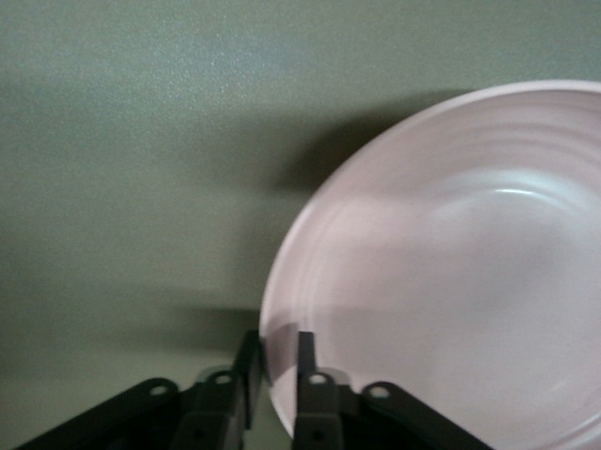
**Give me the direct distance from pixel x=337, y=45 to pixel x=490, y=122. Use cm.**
It's about 6.3 cm.

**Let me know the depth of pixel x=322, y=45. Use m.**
It's about 0.137 m away.

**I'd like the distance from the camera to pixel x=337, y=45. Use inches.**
About 5.4 in.

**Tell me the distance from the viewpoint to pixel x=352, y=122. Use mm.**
Somewhere near 145 mm.

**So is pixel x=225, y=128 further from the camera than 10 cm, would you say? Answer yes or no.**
Yes

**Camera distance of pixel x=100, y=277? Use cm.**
It's 16.4 cm away.

